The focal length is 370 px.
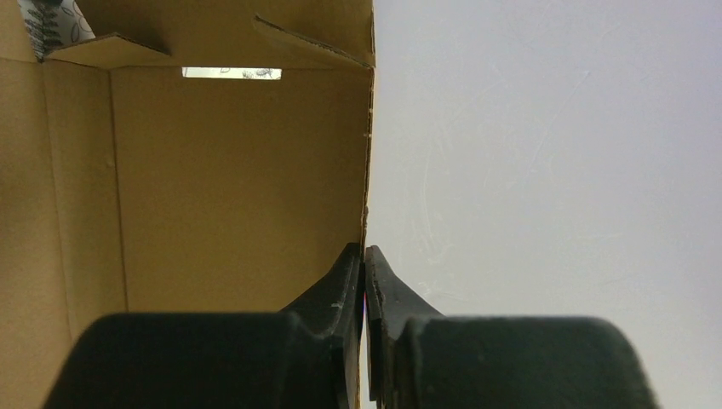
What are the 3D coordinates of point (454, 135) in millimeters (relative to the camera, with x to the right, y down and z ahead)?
(132, -108, 543)

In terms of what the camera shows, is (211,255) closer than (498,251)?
Yes

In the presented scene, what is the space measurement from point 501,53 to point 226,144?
0.482 metres

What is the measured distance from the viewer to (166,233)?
0.172m

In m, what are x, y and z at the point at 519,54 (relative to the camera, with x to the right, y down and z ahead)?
(0.219, -0.217, 0.515)

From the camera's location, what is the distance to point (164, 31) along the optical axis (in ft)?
0.485

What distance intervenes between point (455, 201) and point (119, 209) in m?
0.455

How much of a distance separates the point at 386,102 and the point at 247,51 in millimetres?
431

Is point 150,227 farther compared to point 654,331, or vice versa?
point 654,331

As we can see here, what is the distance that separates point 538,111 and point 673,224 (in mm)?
237

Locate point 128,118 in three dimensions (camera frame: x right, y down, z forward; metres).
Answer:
(-0.107, -0.041, 0.166)

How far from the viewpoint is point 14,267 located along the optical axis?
14.1 centimetres

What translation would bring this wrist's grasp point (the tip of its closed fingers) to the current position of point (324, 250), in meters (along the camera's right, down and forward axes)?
(-0.016, 0.000, 0.009)

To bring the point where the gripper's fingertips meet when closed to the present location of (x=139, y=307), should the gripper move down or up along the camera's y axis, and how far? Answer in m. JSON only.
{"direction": "down", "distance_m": 0.031}

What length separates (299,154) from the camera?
0.505ft

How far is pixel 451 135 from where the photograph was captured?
1.785 ft

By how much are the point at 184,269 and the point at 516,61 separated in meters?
0.514

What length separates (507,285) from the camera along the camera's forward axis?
549 millimetres

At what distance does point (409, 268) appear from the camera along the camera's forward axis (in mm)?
578

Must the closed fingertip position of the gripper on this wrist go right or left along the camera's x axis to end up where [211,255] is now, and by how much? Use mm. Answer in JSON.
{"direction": "left", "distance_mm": 70}

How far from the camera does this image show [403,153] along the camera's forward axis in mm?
561

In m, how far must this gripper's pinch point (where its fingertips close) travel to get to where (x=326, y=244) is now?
0.018

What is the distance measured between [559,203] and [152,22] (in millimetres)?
526

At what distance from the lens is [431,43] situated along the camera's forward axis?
0.539 m

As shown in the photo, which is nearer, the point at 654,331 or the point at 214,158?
the point at 214,158
